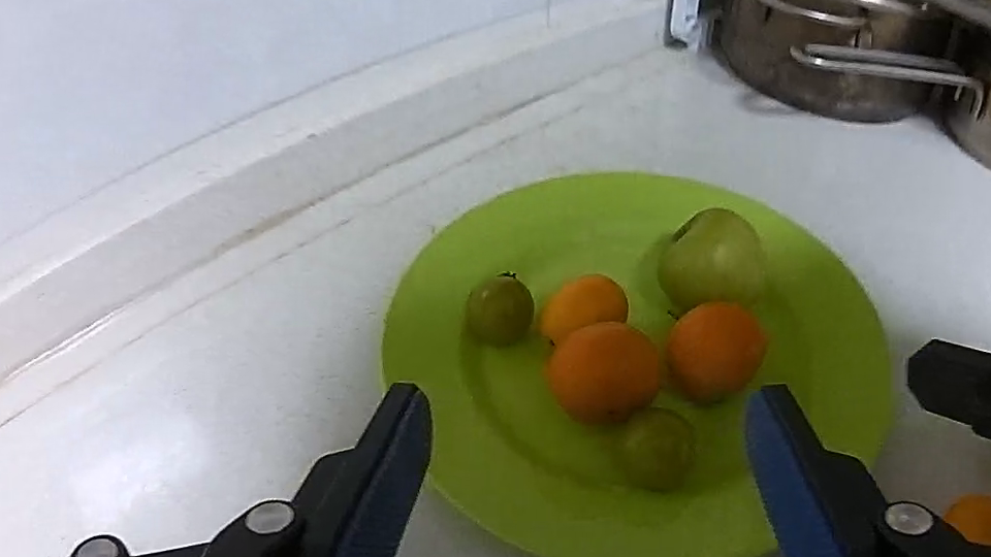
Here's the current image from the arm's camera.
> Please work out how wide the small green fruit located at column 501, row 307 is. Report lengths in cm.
2.9 cm.
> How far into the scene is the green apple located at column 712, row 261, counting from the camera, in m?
0.265 m.
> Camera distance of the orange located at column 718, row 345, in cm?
23.7 cm.
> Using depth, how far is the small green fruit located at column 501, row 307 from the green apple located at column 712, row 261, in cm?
9.1 cm.
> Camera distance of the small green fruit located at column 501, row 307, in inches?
10.4 in.
